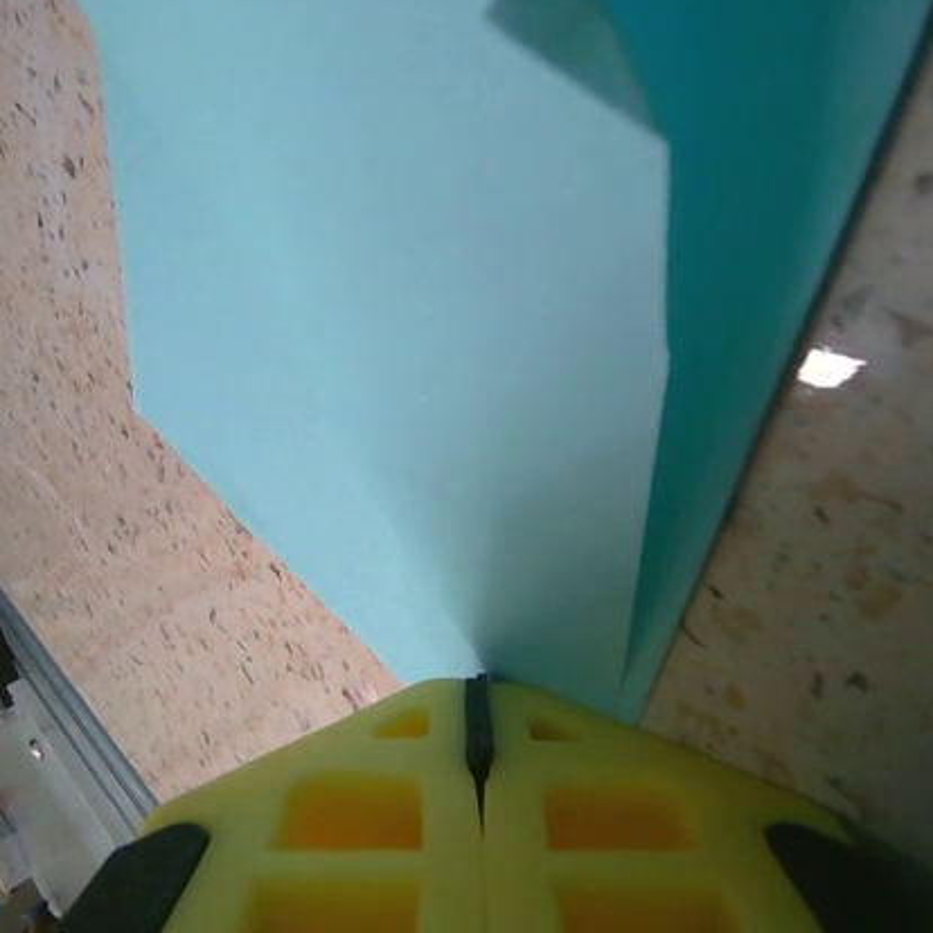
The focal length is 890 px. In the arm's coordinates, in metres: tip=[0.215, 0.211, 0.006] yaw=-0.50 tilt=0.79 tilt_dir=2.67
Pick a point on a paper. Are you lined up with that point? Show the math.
Paper: at (402, 258)
Where the gripper would land if lowered vertically: (498, 718)
Offset right in the image ~ -0.010 m
Offset up in the image ~ 0.049 m
Image right, in the arm's axes = (cos(yaw), sin(yaw)) = (cos(-0.50), sin(-0.50)) = (0.878, -0.479)
Image up, in the arm's axes = (-sin(yaw), cos(yaw)) = (0.479, 0.878)
Move = offset right * image right + offset up * image up = -0.010 * (0.878, -0.479) + 0.049 * (0.479, 0.878) = (0.015, 0.048) m
New position = tip + move = (0.215, 0.211) + (0.015, 0.048) = (0.230, 0.259) m
Distance to move = sqrt(0.015**2 + 0.048**2) = 0.050 m
Lined up (within 0.02 m)? 0.050 >= 0.02, so no
